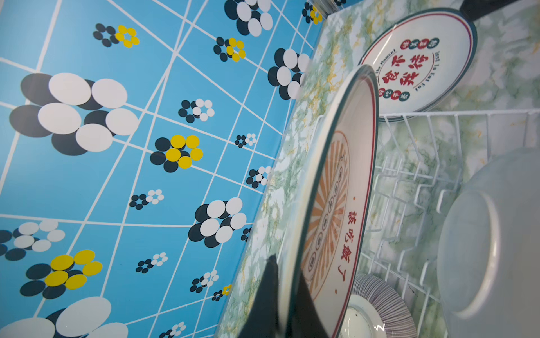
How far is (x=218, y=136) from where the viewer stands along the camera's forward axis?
21.51 inches

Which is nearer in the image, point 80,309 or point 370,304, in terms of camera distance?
point 370,304

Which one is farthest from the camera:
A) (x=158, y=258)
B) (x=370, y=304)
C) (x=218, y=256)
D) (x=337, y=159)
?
(x=218, y=256)

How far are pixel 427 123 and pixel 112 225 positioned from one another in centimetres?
69.3

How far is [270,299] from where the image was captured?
0.066m

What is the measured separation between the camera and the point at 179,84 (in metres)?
0.466

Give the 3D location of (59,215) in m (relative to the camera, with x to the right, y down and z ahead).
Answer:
(-0.462, 0.115, 0.393)

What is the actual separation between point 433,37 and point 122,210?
734 millimetres

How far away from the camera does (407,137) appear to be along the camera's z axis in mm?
345

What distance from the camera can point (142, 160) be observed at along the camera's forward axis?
17.91 inches

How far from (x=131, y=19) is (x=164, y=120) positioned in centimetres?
19.9

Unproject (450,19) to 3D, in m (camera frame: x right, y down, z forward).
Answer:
(0.278, -0.212, 0.311)

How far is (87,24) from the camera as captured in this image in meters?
0.361

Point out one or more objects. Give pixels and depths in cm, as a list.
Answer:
- sunburst plate [330, 205]: 13.5 cm

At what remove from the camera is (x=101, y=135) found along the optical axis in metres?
0.405

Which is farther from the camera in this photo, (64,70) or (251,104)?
(251,104)

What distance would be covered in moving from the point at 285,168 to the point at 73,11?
53.9cm

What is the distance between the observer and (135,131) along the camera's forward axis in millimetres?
437
